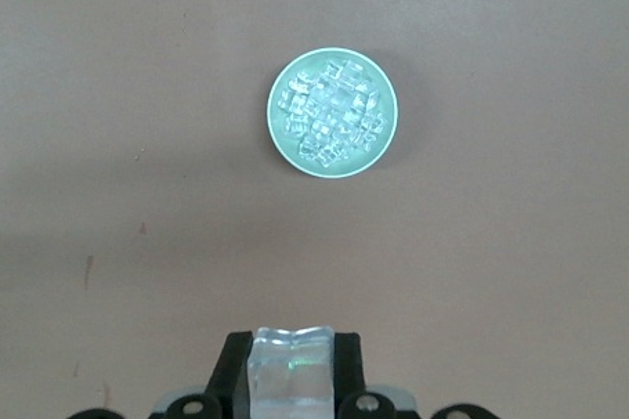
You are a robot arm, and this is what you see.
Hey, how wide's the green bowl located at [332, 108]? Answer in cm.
13.6
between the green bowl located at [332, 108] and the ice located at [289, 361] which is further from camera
green bowl
